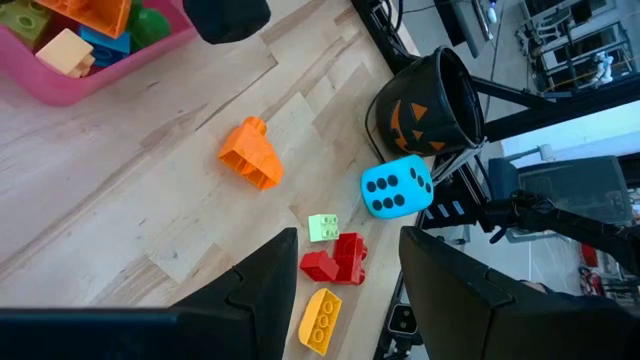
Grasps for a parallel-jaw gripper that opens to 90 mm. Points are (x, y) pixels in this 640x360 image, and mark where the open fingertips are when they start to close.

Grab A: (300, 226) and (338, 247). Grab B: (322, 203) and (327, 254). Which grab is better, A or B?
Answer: B

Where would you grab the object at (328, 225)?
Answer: [[313, 208], [328, 248]]

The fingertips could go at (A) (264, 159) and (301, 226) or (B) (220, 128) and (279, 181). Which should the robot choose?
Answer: B

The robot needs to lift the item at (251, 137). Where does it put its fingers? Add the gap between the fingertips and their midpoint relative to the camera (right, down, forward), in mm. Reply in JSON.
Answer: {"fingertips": [[234, 118], [273, 191]], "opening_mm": 90, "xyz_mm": [-75, -30, 357]}

